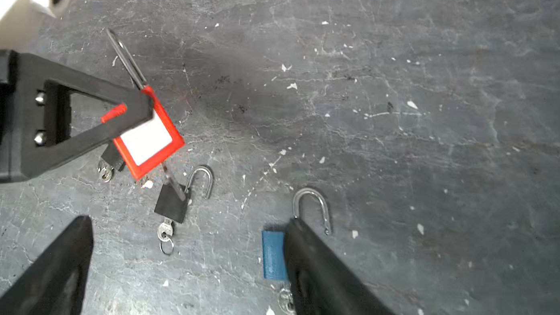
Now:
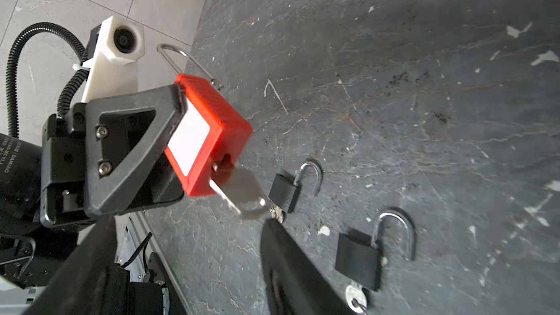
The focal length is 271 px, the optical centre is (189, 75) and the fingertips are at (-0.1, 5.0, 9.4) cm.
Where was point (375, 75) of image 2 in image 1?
[210, 73]
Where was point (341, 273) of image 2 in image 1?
[159, 214]
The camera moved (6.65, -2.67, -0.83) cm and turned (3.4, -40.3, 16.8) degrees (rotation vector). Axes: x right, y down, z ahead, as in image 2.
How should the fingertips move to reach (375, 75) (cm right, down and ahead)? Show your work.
Match in image 1: (210, 73)
Lens distortion: small
Without the rotation = (210, 73) rotated by (-3.4, 40.3, -16.8) degrees = (454, 47)
Shift in x = 454 - 375 = 79 px
Pixels from centre = 454 - 189 = 265 px
Depth = (focal length × move right - pixels from centre × move ahead) / shift = (271 × 6.65 - 265 × (-0.83)) / 79 = (1802.15 - (-219.95)) / 79 = 2022.1 / 79 = 25.6 cm
Right of the camera ≈ 17.8 cm
Down from the camera ≈ 0.0 cm
Offset = (right, down, depth) - fingertips = (17.8, 0.0, 25.6) - (-0.1, 5.0, 9.4) = (17.9, -5.0, 16.2) cm
Is that point where the fingertips would close? no
